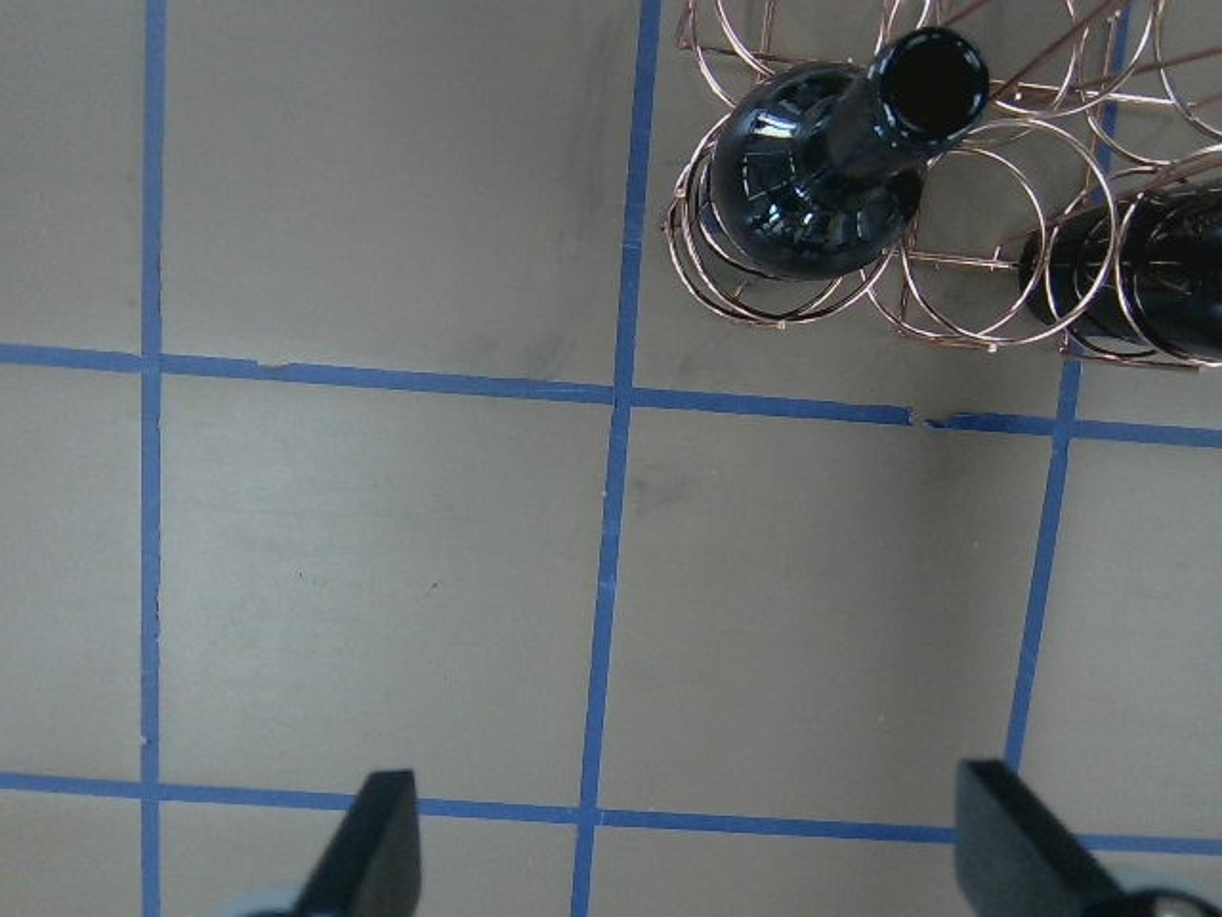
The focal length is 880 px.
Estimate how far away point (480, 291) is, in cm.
45.4
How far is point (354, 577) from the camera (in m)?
0.476
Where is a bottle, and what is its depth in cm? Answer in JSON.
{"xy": [825, 151], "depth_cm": 25.1}
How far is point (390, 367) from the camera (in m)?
0.459
